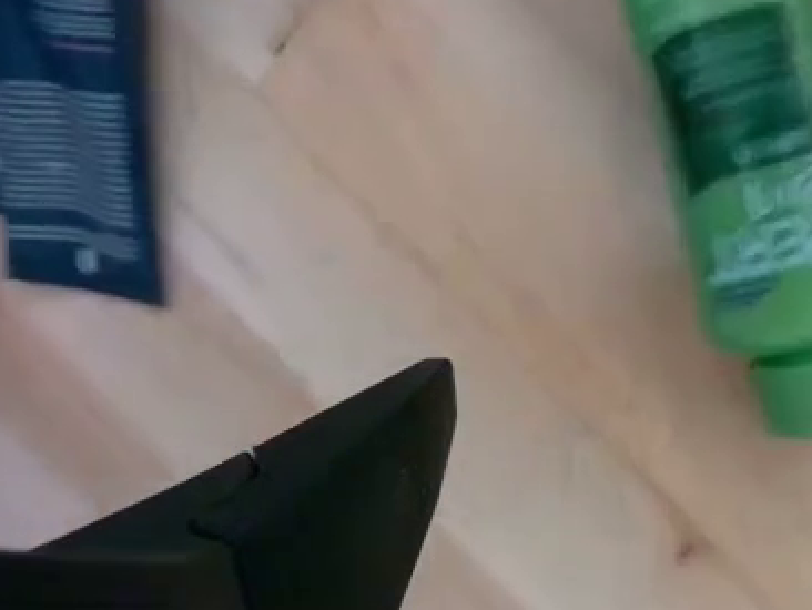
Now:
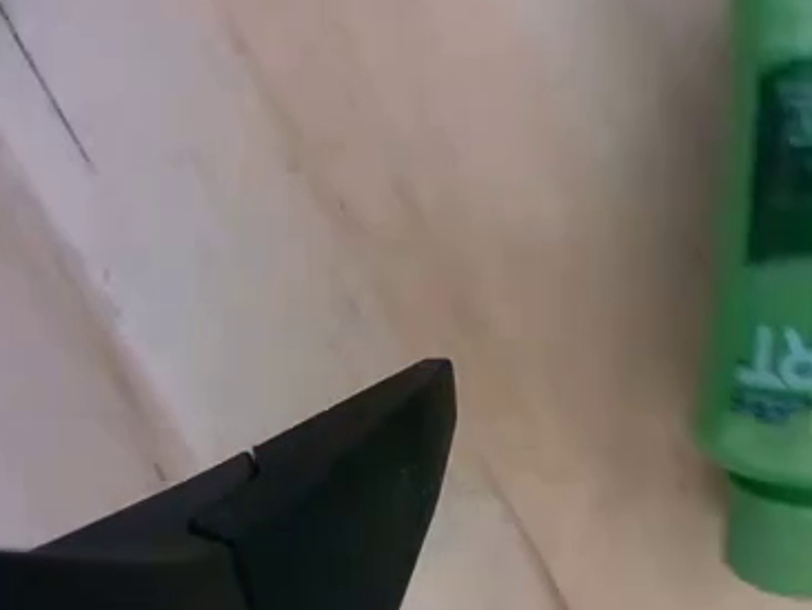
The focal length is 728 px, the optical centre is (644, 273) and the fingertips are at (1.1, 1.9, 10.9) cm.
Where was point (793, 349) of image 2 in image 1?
[742, 247]
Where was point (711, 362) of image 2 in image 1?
[698, 278]
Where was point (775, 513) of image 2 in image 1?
[790, 376]
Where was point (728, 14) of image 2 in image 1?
[626, 21]
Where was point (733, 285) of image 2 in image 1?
[688, 215]
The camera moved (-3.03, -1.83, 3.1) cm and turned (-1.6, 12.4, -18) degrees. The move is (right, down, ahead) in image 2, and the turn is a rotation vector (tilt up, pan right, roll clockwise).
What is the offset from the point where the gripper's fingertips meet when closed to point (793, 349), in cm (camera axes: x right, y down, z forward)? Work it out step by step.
Match in image 1: (742, 247)
Lens distortion: small
Corrected for the turn = (742, 247) rotated by (1.6, -12.4, 18) degrees = (593, 234)
Parallax in x = 593 - 793 = -200 px
Pixels from centre = 593 - 644 = -51 px
Depth = (focal length · move right - pixels from centre · move ahead) / parallax = (728 · (-3.03) - (-51) · 3.1) / (-200) = (-2205.84 - (-158.1)) / (-200) = -2047.74 / (-200) = 10.2 cm
Right of the camera = (x - centre x) · depth / focal length = (793 - 644) · 10.2 / 728 = 2.1 cm
Down from the camera = (y - centre y) · depth / focal length = (349 - 273) · 10.2 / 728 = 1.1 cm
From the fingertips = (right, down, depth) - fingertips = (2.1, 1.1, 10.2) - (1.1, 1.9, 10.9) = (1.0, -0.8, -0.7) cm
If I closed now, would that point be between the fingertips? yes
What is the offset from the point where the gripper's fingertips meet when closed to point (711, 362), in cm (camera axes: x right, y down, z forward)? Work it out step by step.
Match in image 1: (698, 278)
Lens distortion: small
Corrected for the turn = (698, 278) rotated by (1.6, -12.4, 18) degrees = (541, 250)
Parallax in x = 541 - 711 = -170 px
Pixels from centre = 541 - 644 = -103 px
Depth = (focal length · move right - pixels from centre · move ahead) / parallax = (728 · (-3.03) - (-103) · 3.1) / (-170) = (-2205.84 - (-319.3)) / (-170) = -1886.54 / (-170) = 11.1 cm
Right of the camera = (x - centre x) · depth / focal length = (711 - 644) · 11.1 / 728 = 1.0 cm
Down from the camera = (y - centre y) · depth / focal length = (362 - 273) · 11.1 / 728 = 1.4 cm
From the fingertips = (right, down, depth) - fingertips = (1.0, 1.4, 11.1) - (1.1, 1.9, 10.9) = (-0.1, -0.5, 0.2) cm
If I closed now, would that point be between the fingertips? yes
